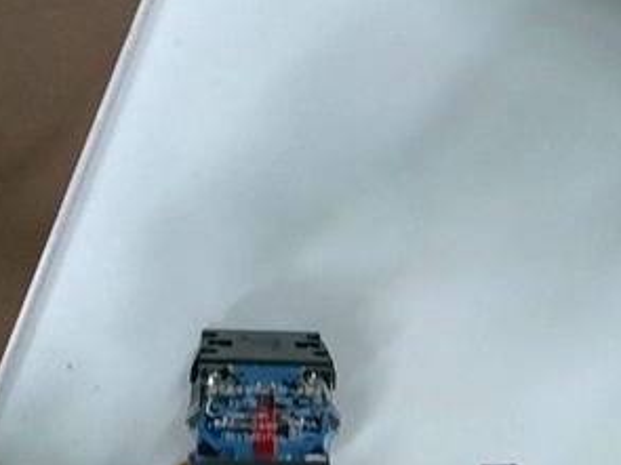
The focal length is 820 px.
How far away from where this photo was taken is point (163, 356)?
22.2cm

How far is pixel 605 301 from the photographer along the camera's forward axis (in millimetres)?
237

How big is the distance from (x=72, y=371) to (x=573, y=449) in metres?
0.145

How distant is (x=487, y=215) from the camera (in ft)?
0.748

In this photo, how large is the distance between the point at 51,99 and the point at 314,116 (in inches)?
6.90

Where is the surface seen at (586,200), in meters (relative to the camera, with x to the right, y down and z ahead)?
(0.077, -0.009, 0.230)

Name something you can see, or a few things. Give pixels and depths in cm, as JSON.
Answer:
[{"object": "drawer floor", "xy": [565, 99], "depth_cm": 22.4}]

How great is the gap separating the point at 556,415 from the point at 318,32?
0.426 feet

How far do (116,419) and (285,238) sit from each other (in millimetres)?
68

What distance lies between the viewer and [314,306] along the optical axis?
226mm

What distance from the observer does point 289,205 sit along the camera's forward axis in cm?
22.0

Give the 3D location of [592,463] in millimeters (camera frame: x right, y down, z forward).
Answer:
(83, 68, 246)

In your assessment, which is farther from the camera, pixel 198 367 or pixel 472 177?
pixel 472 177

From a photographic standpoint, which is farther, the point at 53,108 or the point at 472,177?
the point at 53,108

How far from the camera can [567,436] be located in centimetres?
24.3

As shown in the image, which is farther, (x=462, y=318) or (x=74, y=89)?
(x=74, y=89)

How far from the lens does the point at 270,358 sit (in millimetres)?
204

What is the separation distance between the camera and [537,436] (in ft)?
0.794
